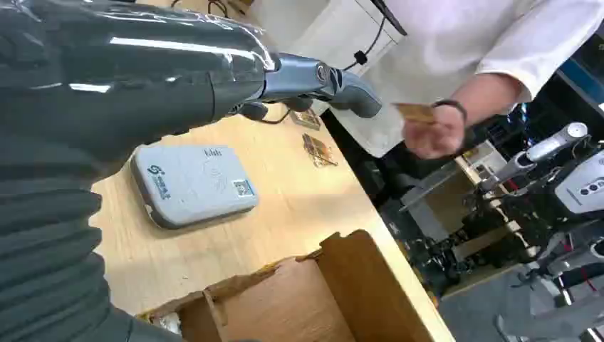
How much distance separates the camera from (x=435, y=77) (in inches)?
25.97

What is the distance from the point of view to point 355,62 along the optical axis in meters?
0.623
